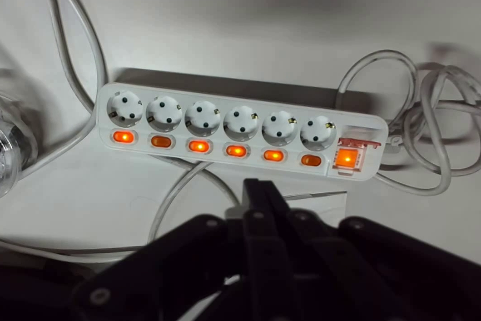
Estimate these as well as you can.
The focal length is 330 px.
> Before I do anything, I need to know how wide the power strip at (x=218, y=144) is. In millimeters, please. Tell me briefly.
A grasp on the power strip at (x=218, y=144) requires a jaw opening of about 73 millimeters.
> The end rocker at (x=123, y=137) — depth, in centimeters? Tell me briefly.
The end rocker at (x=123, y=137) appears at a camera distance of 37.0 centimeters.
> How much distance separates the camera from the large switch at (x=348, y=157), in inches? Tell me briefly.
The distance from the camera to the large switch at (x=348, y=157) is 14.6 inches.
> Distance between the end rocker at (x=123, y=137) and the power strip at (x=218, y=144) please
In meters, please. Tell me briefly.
Between the end rocker at (x=123, y=137) and the power strip at (x=218, y=144), the distance is 0.106 meters.
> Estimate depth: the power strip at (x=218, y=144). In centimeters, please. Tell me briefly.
From the lens, the power strip at (x=218, y=144) is about 36.9 centimeters away.
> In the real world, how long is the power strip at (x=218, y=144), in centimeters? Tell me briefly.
Physically, the power strip at (x=218, y=144) is about 31.4 centimeters in length.
